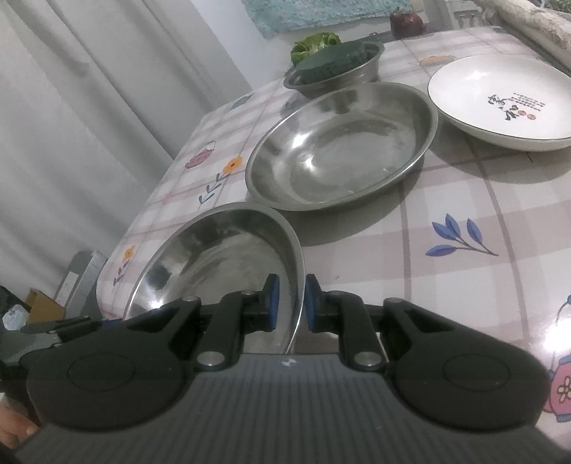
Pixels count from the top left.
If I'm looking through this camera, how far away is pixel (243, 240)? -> 0.202 meters
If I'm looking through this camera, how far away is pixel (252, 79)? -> 1.723 meters
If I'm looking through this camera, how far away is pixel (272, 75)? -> 1.943 meters
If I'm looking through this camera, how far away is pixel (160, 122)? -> 1.347 meters
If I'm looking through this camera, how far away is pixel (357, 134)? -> 0.277 meters
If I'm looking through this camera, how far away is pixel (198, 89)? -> 1.611 meters
